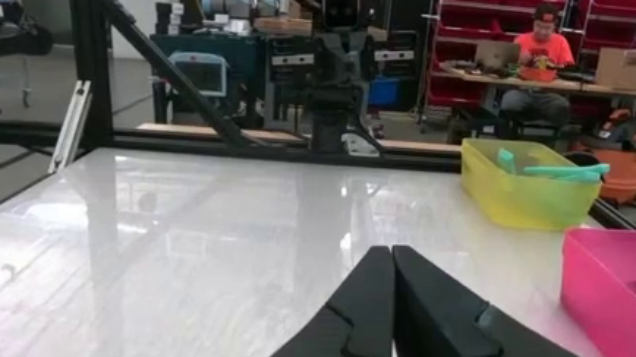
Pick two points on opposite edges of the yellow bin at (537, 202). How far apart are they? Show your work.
Actual span ≈ 17.7 cm
Edges: (462, 180), (598, 189)
Span in the image = sqrt((598 - 462)^2 + (189 - 180)^2) = 136 px
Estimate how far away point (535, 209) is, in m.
0.562
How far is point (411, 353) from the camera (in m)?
0.085
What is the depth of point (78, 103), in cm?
69.4
